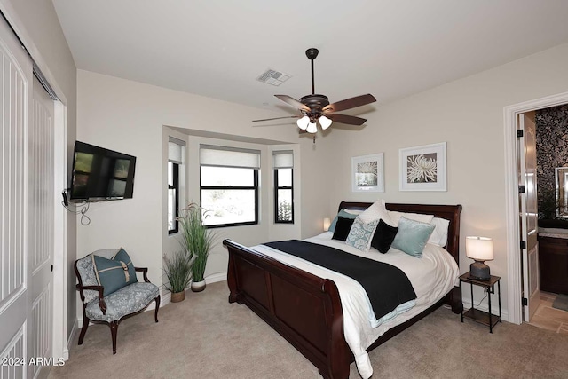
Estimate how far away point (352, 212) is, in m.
4.410
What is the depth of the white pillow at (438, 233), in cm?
334.0
